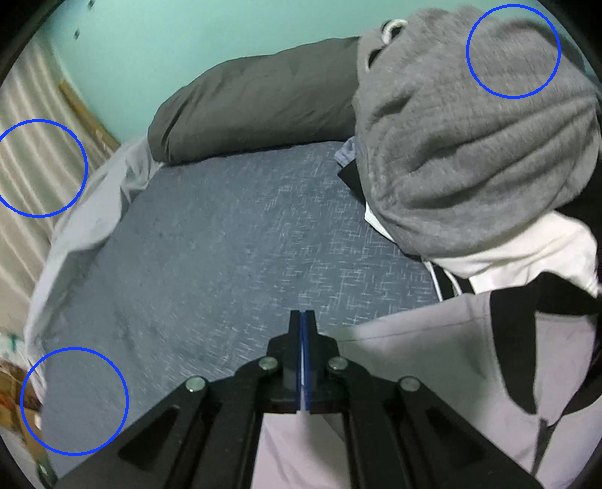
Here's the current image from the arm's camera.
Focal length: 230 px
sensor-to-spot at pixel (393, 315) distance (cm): 17.8
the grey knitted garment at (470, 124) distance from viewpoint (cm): 10.7
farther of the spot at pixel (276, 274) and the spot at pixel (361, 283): spot at pixel (276, 274)
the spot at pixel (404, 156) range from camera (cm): 16.6
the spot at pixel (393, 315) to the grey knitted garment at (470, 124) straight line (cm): 16.2
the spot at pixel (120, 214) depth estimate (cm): 64.3
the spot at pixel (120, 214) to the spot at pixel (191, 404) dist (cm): 87.4
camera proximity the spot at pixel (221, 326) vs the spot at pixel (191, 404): spot at pixel (191, 404)
